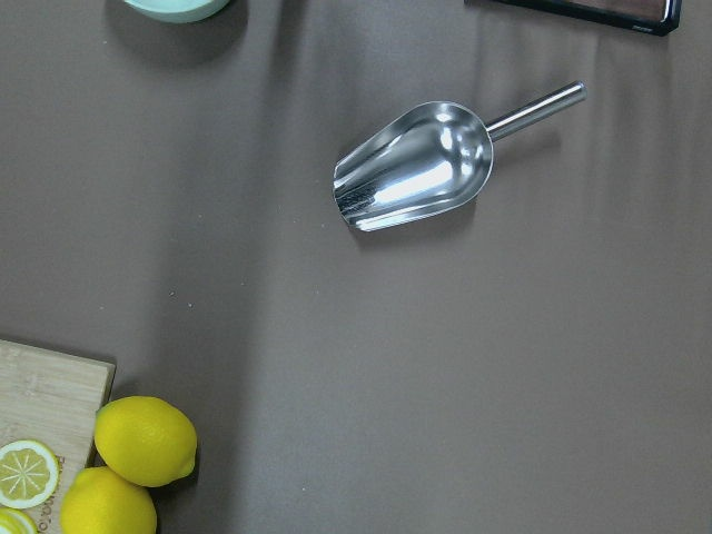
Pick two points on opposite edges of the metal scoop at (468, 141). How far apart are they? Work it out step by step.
Physical size ≈ 24.2 cm
Endpoints: (338, 206), (583, 84)
Size in the image = sqrt((583 - 338)^2 + (206 - 84)^2) = 274 px
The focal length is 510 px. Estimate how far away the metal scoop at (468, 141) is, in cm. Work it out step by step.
Distance = focal length * physical size / size in the image = 510 * 24.2 / 274 = 45.0 cm
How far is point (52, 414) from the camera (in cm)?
45.1
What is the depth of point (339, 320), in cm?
48.7
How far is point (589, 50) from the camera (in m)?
0.52
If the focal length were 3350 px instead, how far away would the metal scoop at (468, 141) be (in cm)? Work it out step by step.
Distance = focal length * physical size / size in the image = 3350 * 24.2 / 274 = 295.9 cm
